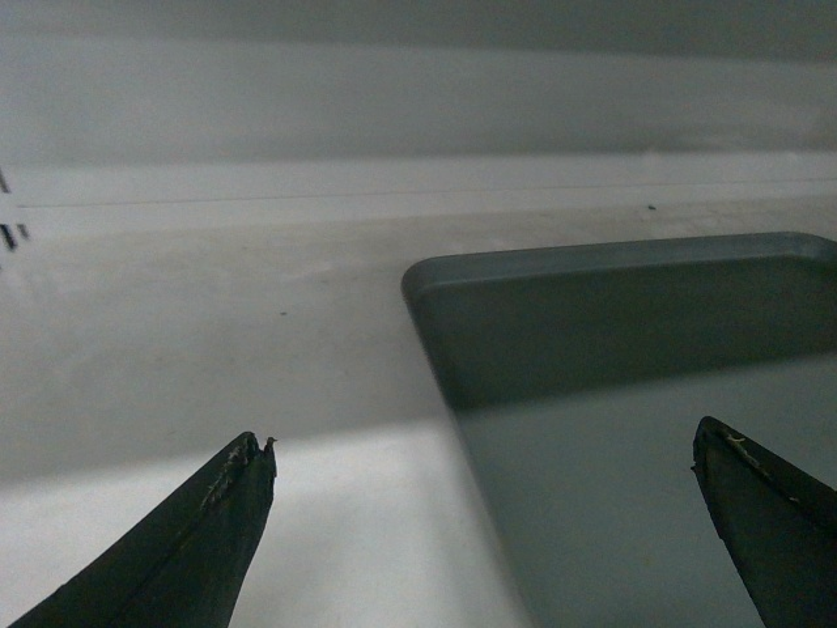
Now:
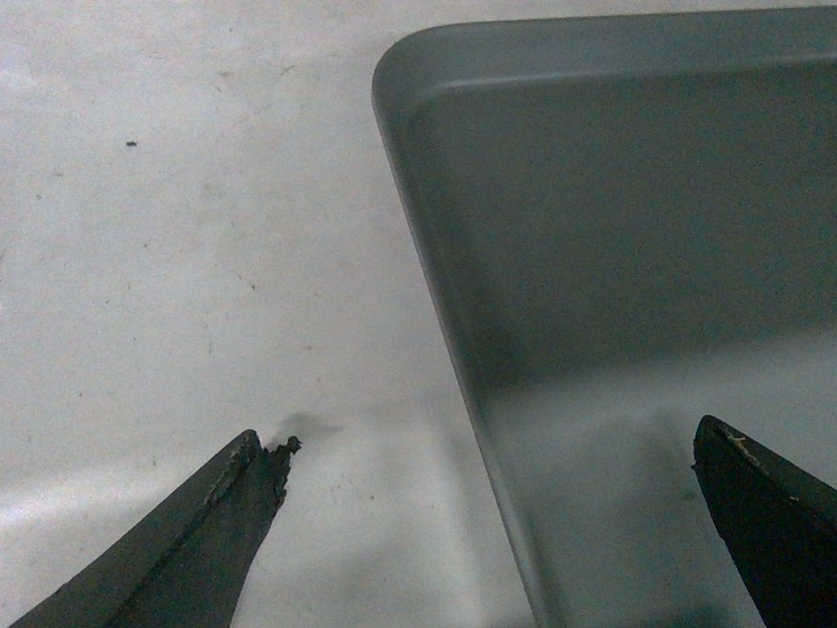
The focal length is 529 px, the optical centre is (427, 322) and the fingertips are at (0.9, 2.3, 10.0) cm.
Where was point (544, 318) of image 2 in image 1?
[485, 382]
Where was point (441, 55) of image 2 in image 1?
[433, 270]
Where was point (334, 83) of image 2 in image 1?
[380, 283]
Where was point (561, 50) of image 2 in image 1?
[497, 266]
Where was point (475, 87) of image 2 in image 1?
[450, 284]
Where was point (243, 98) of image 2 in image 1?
[334, 292]
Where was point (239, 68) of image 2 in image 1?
[331, 278]
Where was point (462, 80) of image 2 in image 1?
[443, 281]
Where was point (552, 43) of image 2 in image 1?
[492, 263]
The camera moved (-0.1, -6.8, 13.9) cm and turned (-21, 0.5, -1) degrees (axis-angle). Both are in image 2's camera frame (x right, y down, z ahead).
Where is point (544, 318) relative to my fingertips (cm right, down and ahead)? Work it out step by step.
In image 1: (485, 382)
Lens distortion: small
Without the rotation = (485, 382) rotated by (21, -0.5, 1) degrees = (482, 186)
Shift in y = 186 - 318 = -132 px
Pixels from centre = 186 - 322 = -136 px
Depth = (focal length · move down - pixels from centre · move ahead) / shift = (529 · (-6.8) - (-136) · 13.9) / (-132) = (-3597.2 - (-1890.4)) / (-132) = -1706.8 / (-132) = 12.9 cm
Right of the camera = (x - centre x) · depth / focal length = (544 - 427) · 12.9 / 529 = 2.9 cm
Down from the camera = (y - centre y) · depth / focal length = (318 - 322) · 12.9 / 529 = -0.1 cm
Offset = (right, down, depth) - fingertips = (2.9, -0.1, 12.9) - (0.9, 2.3, 10.0) = (2.0, -2.4, 2.9) cm
Between the fingers? no
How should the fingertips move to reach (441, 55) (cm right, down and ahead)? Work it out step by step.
In image 1: (433, 270)
Lens distortion: small
Without the rotation = (433, 270) rotated by (21, -0.5, 1) degrees = (432, 57)
Shift in x = 432 - 441 = -9 px, too small to triangulate
Depth ≈ 16.2 cm
Right of the camera = (x - centre x) · depth / focal length = (441 - 427) · 16.2 / 529 = 0.4 cm
Down from the camera = (y - centre y) · depth / focal length = (55 - 322) · 16.2 / 529 = -8.2 cm
Offset = (right, down, depth) - fingertips = (0.4, -8.2, 16.2) - (0.9, 2.3, 10.0) = (-0.5, -10.5, 6.2) cm
Between the fingers? no
